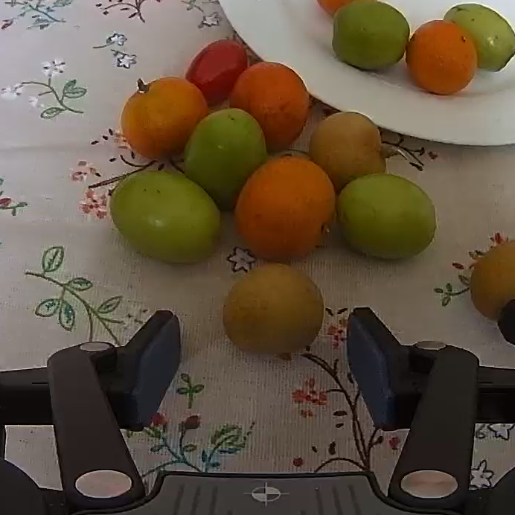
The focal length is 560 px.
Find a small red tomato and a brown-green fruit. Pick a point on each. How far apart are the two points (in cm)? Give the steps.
Small red tomato: at (215, 68), depth ~ 21.3 cm
Brown-green fruit: at (273, 310), depth ~ 15.4 cm
Difference in the image plane ~ 8.4 cm
Depth difference = 21.3 - 15.4 = 5.9 cm
Straight-line distance = sqrt(difference in the image plane**2 + depth difference**2) = sqrt(8.4**2 + 5.9**2) = 10.3 cm
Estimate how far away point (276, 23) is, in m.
0.235
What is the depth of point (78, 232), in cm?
18.4
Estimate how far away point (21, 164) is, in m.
0.198
